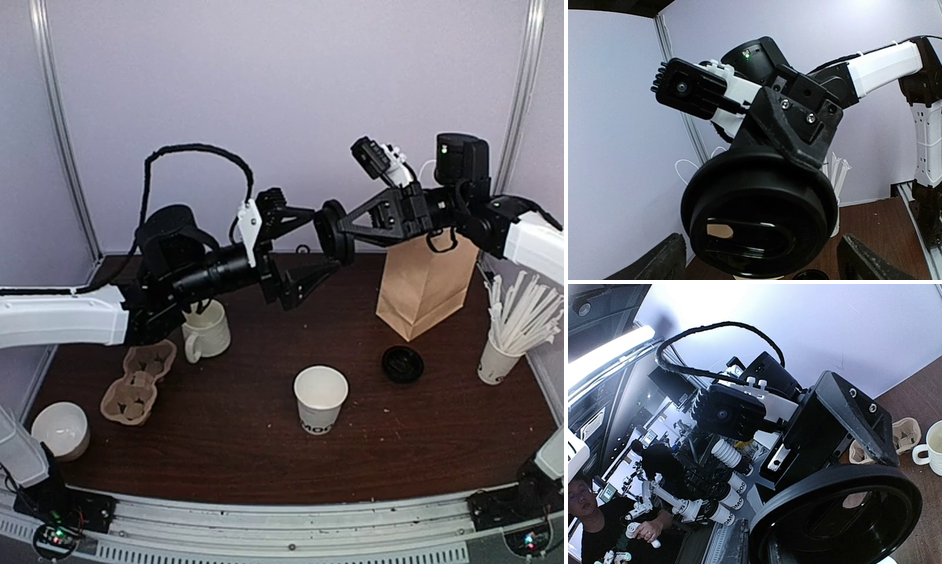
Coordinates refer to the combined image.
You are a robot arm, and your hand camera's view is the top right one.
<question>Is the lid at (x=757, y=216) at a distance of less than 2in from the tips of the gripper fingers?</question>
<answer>yes</answer>
